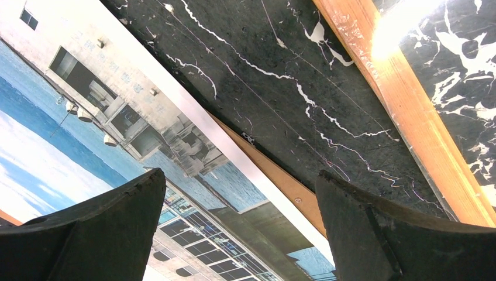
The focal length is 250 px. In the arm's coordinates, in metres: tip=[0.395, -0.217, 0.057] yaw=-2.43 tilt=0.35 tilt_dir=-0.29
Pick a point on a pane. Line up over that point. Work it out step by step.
Pane: pixel (203, 247)
Going straight down, the gripper lands at: (249, 142)
Offset right in the image ≈ -0.045 m
Offset up in the image ≈ -0.136 m
Image right, in the arm's axes = (cos(yaw), sin(yaw)) = (cos(-2.43), sin(-2.43)) = (-0.757, -0.653)
Image up, in the arm's axes = (-sin(yaw), cos(yaw)) = (0.653, -0.757)
Move = offset right · image right + offset up · image up = -0.045 · (-0.757, -0.653) + (-0.136) · (0.653, -0.757) = (-0.055, 0.132) m
New position = tip + move = (0.395, -0.217) + (-0.055, 0.132) = (0.340, -0.085) m
Distance to move = √((-0.055)² + 0.132²) = 0.143 m
Already lined up (within 0.02 m)? 0.143 ≥ 0.02, so no
